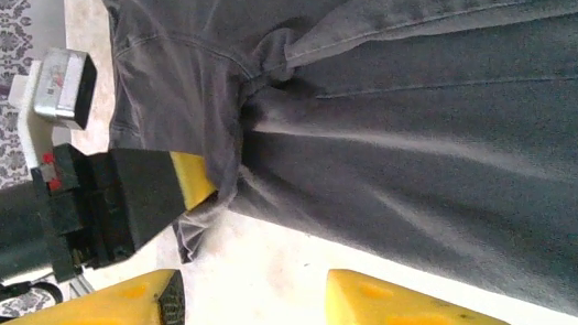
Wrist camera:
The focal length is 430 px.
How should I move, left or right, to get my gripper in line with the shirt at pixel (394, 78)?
right
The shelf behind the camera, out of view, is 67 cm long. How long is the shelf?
The shelf is 67 cm long.
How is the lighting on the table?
The light is bright, and the pale table looks washed out in places.
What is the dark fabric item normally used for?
Wearing as clothing
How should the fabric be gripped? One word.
Gently
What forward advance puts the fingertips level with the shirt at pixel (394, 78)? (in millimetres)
134
